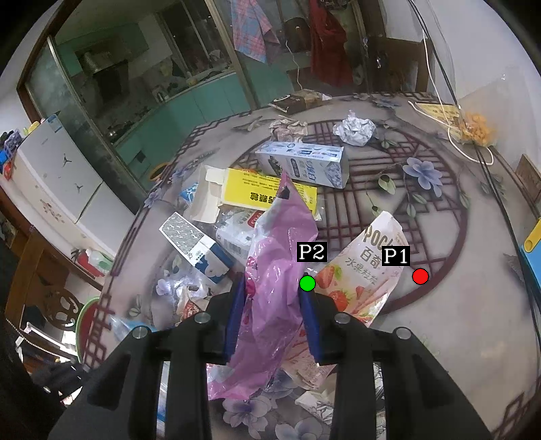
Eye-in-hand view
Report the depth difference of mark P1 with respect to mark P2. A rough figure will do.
78 mm
